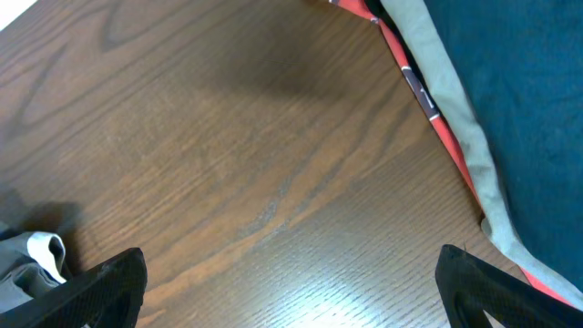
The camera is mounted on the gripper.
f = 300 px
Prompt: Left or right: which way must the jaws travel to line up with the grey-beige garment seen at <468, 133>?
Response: It's right for the grey-beige garment seen at <468, 133>.

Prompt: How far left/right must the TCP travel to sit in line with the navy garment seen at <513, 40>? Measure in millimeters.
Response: Should be 145 millimeters right.

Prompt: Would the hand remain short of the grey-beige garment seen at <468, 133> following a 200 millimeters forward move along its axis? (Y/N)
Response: N

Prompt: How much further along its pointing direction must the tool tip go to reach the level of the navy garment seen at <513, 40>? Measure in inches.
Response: 5 inches ahead.

